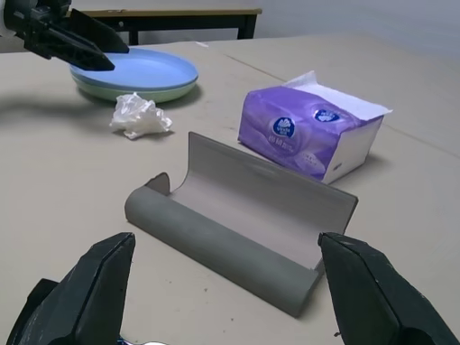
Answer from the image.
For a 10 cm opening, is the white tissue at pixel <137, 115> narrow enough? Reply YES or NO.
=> YES.
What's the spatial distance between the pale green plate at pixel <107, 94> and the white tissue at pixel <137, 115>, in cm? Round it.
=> The Euclidean distance from the pale green plate at pixel <107, 94> to the white tissue at pixel <137, 115> measures 10 cm.
